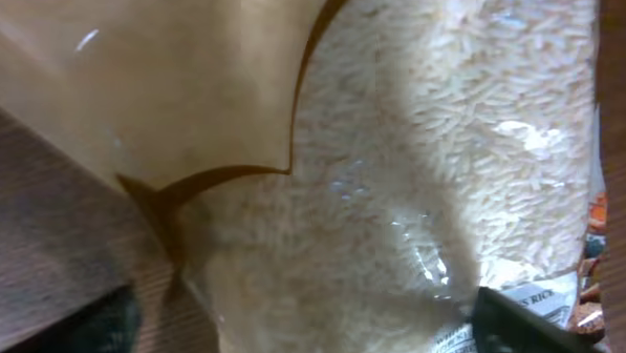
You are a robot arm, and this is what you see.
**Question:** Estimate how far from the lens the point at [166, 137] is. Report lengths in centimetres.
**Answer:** The camera is 6.8 cm from the point at [166, 137].

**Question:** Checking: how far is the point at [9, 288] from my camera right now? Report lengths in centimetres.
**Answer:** Roughly 8.7 cm.

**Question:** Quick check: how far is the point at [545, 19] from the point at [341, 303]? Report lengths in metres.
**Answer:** Around 0.082 m.

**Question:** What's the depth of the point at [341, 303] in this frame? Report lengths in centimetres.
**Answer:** Its depth is about 8.0 cm.

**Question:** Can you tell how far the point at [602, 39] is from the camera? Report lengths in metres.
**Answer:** It's roughly 0.101 m from the lens.

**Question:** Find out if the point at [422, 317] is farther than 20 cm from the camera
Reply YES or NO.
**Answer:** NO

